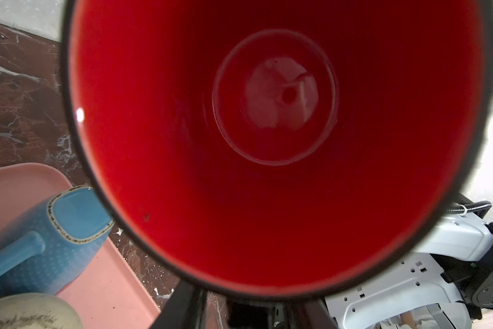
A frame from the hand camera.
- How far must I push the gripper forward so the fingertips line up with the pink tray at (112, 302)? Measure in cm. Reply in plain English.
- Roughly 8.4 centimetres.
- Which way to the pink tray at (112, 302) from the tool tip, left or right? Reply in plain English.
- Left, I think.
- Up or down in the image to point at the pink tray at (112, 302)? Reply in plain English.
- I'd say down.
